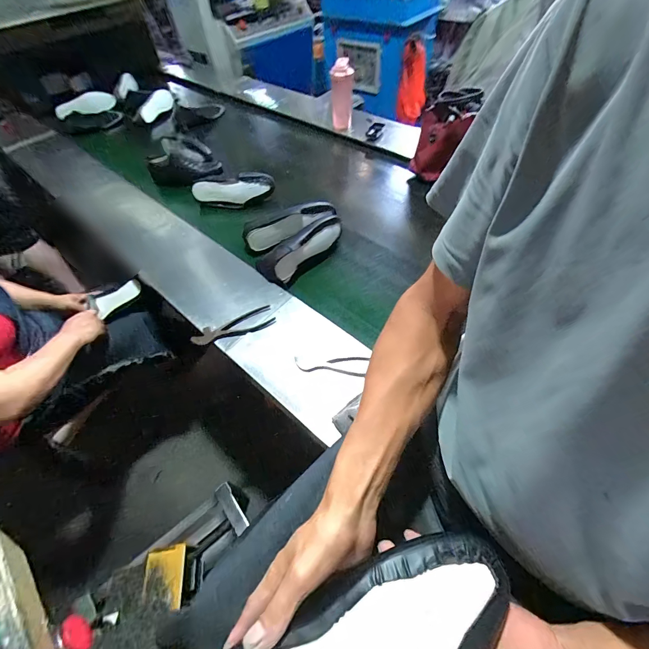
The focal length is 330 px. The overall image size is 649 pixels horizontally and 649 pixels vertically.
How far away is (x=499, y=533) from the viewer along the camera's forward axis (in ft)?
1.101

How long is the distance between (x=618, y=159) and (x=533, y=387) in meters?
0.158

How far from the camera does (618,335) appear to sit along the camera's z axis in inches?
7.71

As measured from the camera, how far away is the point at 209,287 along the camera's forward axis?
0.887m

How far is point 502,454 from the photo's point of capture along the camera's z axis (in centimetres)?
29.8

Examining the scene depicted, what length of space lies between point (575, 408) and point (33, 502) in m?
1.453

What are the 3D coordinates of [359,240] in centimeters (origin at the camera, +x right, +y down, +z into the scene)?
(10.7, -25.7, 100.7)

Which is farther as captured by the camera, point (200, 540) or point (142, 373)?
point (142, 373)

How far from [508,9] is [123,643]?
2.514 m

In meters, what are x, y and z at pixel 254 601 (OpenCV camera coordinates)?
(-0.068, 0.266, 0.317)

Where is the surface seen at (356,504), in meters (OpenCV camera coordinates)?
(0.031, 0.174, 0.319)

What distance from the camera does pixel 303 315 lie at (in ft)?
2.673

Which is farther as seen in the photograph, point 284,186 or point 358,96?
point 358,96

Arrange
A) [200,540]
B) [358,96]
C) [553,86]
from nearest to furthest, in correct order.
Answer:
[553,86]
[200,540]
[358,96]

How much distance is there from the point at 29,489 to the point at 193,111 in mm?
1785

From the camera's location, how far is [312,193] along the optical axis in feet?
4.643

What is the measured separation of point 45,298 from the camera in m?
0.986

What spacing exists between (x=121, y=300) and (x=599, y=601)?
3.904ft

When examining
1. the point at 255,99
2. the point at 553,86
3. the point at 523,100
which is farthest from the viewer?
the point at 255,99

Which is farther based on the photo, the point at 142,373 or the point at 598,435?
the point at 142,373

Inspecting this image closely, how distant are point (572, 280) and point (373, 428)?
22.3 cm

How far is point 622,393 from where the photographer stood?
0.202 meters

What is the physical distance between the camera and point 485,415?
0.308 meters
